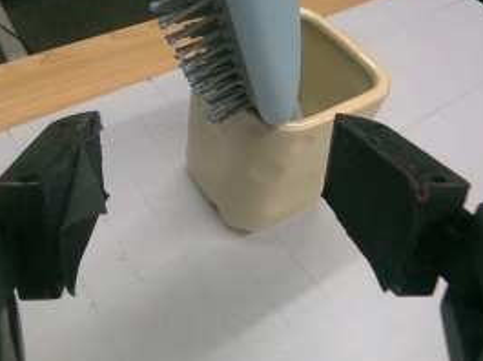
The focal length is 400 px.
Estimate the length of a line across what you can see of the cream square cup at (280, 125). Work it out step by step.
Real span ~ 12.9 cm
Endpoints: (199, 189), (371, 56)
Span in the image = sqrt((371 - 199)**2 + (189 - 56)**2) = 217 px
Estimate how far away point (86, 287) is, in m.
0.232
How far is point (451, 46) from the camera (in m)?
0.402
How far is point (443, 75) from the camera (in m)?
0.375
